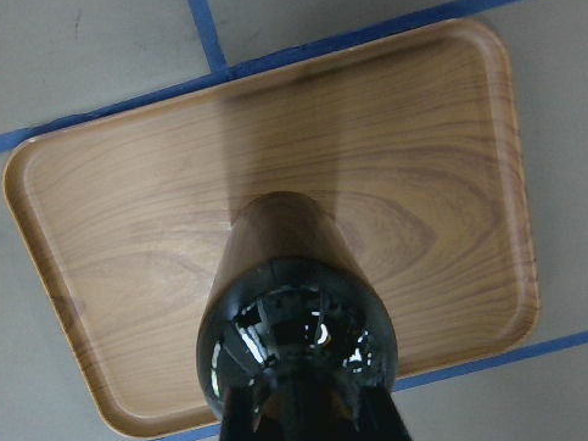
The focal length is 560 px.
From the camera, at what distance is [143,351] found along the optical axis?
1.259ft

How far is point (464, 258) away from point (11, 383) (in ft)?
1.058

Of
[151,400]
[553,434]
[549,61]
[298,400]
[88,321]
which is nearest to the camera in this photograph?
[298,400]

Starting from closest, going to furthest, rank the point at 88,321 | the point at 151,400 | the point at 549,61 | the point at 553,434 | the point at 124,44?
the point at 124,44
the point at 549,61
the point at 88,321
the point at 151,400
the point at 553,434

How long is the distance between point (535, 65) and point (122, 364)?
32.9 cm

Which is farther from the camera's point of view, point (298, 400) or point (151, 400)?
point (151, 400)

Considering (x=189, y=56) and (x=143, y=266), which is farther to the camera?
(x=143, y=266)

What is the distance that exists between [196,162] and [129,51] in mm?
75

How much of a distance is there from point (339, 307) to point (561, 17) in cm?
25.1

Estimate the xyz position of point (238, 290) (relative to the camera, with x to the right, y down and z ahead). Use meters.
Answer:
(-0.020, 0.025, 0.197)

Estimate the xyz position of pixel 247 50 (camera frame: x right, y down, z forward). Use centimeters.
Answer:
(-2.7, -9.9, 32.6)

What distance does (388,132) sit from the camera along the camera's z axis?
0.348 meters

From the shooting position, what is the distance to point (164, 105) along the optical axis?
1.089 feet

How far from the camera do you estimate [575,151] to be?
0.363 m

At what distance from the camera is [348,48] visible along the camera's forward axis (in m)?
0.331

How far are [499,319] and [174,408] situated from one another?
23.7 centimetres

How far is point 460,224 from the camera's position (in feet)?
1.218

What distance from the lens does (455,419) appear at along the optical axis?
424 millimetres

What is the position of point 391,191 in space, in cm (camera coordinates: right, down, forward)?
(6.2, -1.8, 36.1)

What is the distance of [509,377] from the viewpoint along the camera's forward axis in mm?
415

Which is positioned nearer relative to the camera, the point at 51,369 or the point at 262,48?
the point at 262,48

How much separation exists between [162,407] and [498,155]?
0.935ft

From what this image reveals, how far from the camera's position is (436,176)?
14.16 inches
